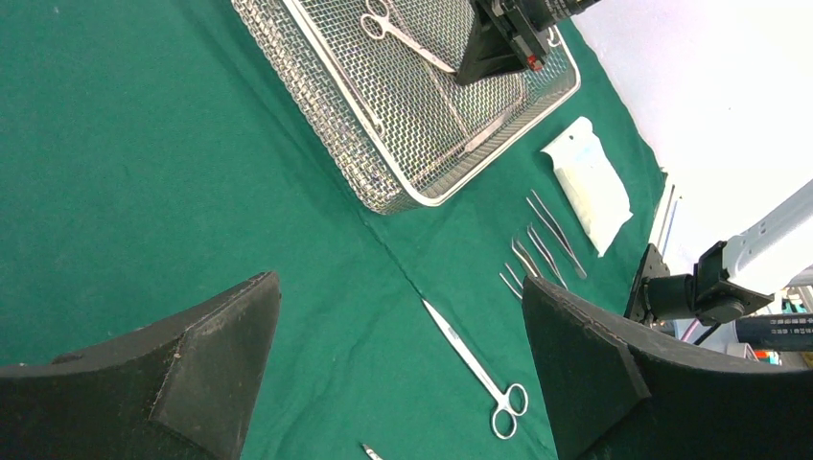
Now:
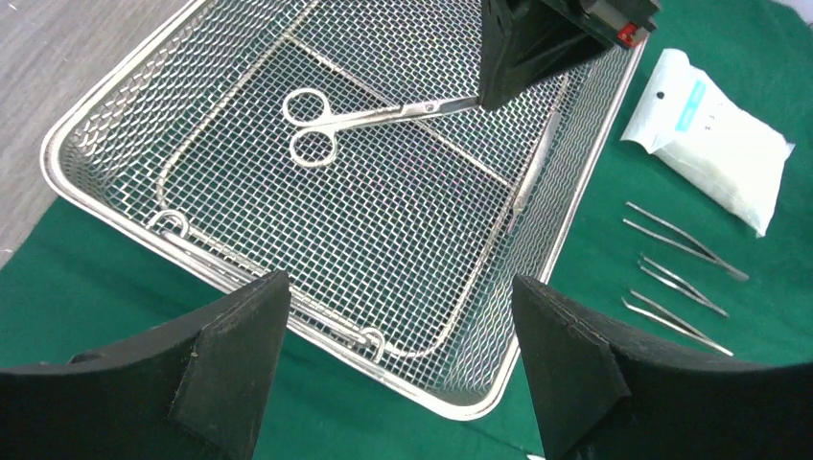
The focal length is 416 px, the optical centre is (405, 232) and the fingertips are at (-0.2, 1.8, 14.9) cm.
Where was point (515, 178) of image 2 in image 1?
[471, 132]
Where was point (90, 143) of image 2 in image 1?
out of view
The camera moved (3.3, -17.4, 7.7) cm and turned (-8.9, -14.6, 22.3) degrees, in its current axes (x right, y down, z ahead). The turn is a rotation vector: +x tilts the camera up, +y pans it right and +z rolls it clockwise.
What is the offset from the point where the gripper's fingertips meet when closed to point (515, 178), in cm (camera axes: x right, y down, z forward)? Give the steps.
Same point in image 1: (471, 132)
Lens distortion: small
With the camera's turn undone = (471, 132) rotated by (8.9, 14.6, -22.3) degrees = (528, 10)
Shift in y = 10 - 178 = -168 px
Pixels from centre = 10 - 232 = -222 px
Depth = (focal length * move down - pixels from centre * move ahead) / shift = (416 * (-17.4) - (-222) * 7.7) / (-168) = (-7238.4 - (-1709.4)) / (-168) = -5529 / (-168) = 32.9 cm
Right of the camera = (x - centre x) * depth / focal length = (515 - 405) * 32.9 / 416 = 8.7 cm
Down from the camera = (y - centre y) * depth / focal length = (178 - 232) * 32.9 / 416 = -4.3 cm
Offset = (right, down, depth) - fingertips = (8.7, -4.3, 32.9) - (-0.2, 1.8, 14.9) = (8.9, -6.1, 18.0) cm
If I closed now, would that point be between the fingertips? no
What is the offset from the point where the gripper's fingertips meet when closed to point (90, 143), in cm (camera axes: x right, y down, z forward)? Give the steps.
Same point in image 1: out of view, so can't triangulate
Depth by eye ~ 20.7 cm
Right of the camera ~ -15.9 cm
Down from the camera ~ -4.5 cm
Offset = (right, down, depth) - fingertips = (-15.9, -4.5, 20.7) - (-0.2, 1.8, 14.9) = (-15.7, -6.3, 5.8) cm
If I closed now, would that point be between the fingertips? no
